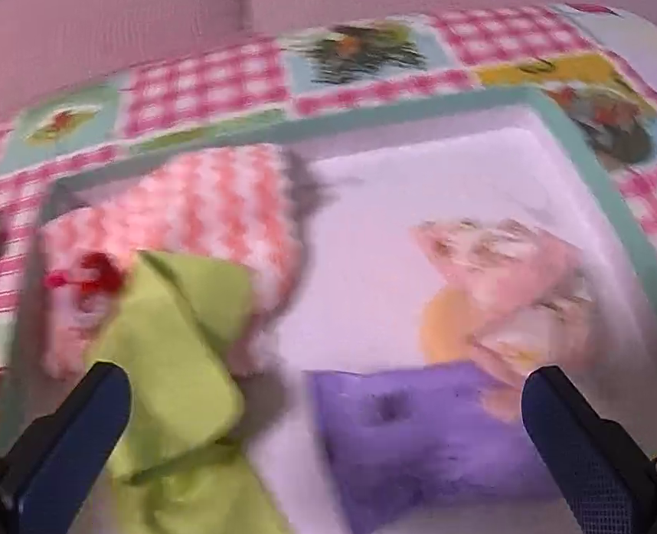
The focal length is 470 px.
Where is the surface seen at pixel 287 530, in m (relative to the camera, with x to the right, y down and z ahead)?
(-0.015, 0.101, 0.160)

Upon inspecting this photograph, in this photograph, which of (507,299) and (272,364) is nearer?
(507,299)

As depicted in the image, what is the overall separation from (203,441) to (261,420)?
1.39 inches

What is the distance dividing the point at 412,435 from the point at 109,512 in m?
0.133

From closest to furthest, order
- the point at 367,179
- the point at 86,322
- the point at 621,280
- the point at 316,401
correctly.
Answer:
1. the point at 316,401
2. the point at 86,322
3. the point at 621,280
4. the point at 367,179

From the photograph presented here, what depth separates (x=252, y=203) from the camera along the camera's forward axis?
0.715ft

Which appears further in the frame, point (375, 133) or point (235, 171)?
point (375, 133)

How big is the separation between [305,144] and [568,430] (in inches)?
8.07

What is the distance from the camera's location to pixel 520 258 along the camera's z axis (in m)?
0.162

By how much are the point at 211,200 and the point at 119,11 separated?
0.415 meters

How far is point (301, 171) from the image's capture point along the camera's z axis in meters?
0.258

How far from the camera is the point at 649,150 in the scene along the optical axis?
0.238 m

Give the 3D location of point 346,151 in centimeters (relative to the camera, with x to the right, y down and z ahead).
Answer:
(1.0, -6.5, 25.8)

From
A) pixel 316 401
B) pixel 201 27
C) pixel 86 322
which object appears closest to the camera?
pixel 316 401

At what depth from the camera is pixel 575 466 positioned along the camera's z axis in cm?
8.1

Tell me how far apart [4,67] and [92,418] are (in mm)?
552

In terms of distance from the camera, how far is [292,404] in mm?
189

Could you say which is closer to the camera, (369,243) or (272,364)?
(272,364)

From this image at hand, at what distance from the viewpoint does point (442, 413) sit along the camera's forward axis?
0.153 m

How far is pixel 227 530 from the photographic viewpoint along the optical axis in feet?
0.514

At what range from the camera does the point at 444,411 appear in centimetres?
15.3

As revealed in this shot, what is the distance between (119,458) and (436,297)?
137 millimetres

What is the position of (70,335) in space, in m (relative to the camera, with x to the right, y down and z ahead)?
(-0.125, 0.036, 0.204)
